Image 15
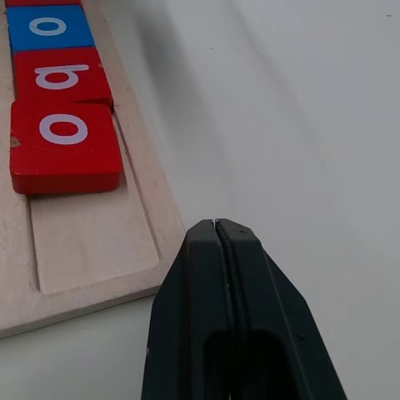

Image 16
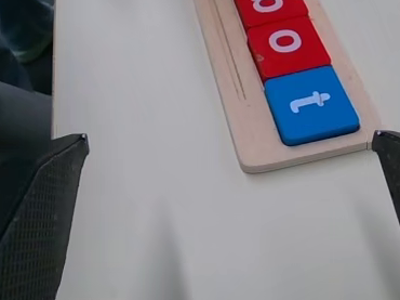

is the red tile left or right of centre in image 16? Right
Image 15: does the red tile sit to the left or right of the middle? Left
